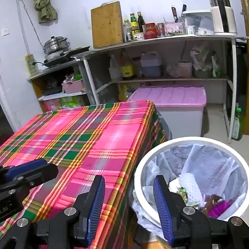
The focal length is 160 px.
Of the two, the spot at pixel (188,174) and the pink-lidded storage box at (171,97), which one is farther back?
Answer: Of the spot at pixel (188,174) and the pink-lidded storage box at (171,97), the more distant from the viewpoint is the pink-lidded storage box at (171,97).
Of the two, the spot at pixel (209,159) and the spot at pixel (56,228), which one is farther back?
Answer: Of the spot at pixel (209,159) and the spot at pixel (56,228), the more distant from the viewpoint is the spot at pixel (209,159).
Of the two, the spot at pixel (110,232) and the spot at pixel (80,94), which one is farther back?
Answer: Of the spot at pixel (110,232) and the spot at pixel (80,94), the more distant from the viewpoint is the spot at pixel (80,94).
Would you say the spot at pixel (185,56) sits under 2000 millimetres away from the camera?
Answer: yes
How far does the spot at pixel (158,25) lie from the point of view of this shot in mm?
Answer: Relative to the camera, the spot at pixel (158,25) sits at a depth of 1112 millimetres.
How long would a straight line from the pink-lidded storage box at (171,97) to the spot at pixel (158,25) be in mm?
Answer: The distance of the pink-lidded storage box at (171,97) from the spot at pixel (158,25) is about 618 millimetres.
